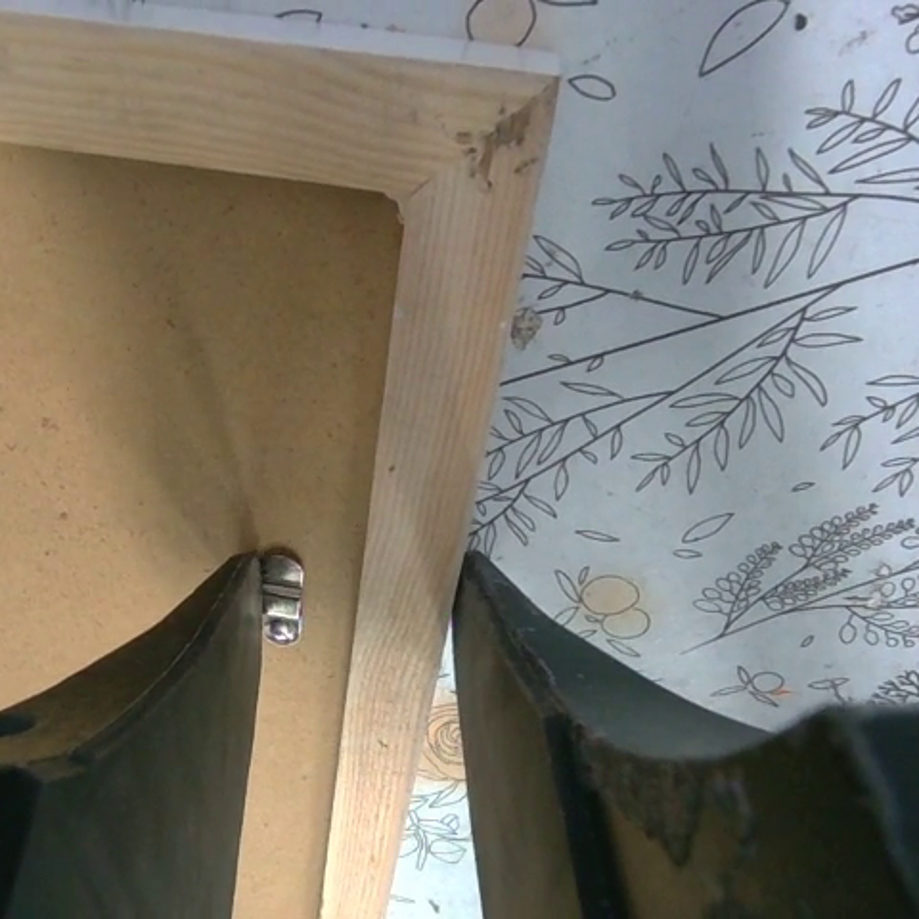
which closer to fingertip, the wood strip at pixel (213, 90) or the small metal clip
For the wood strip at pixel (213, 90) versus the small metal clip, the item nearer the tool tip is the small metal clip.

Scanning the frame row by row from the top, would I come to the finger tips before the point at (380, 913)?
Yes.

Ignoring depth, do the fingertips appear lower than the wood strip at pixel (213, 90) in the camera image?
Yes.

